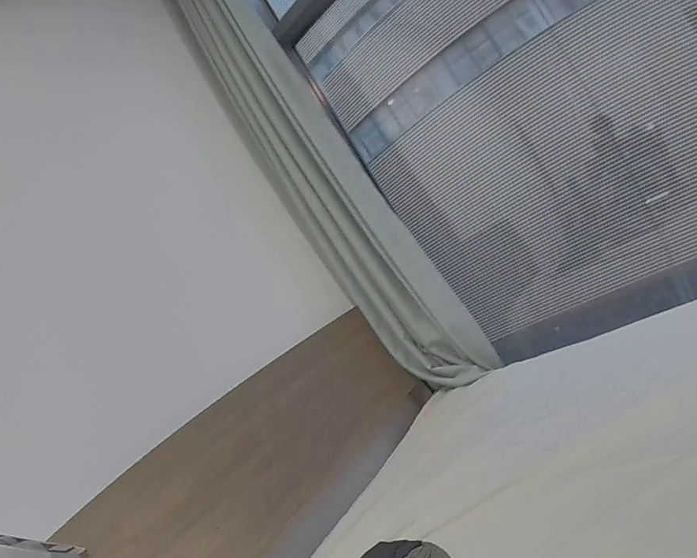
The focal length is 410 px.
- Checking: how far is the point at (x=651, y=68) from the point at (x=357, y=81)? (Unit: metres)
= 1.035
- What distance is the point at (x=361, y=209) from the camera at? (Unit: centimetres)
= 149.6
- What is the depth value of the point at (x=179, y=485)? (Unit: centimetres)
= 99.5
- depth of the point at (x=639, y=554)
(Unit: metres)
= 0.359
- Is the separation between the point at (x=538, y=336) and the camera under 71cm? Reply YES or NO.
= NO
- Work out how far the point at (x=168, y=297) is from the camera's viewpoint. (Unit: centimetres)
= 128.5
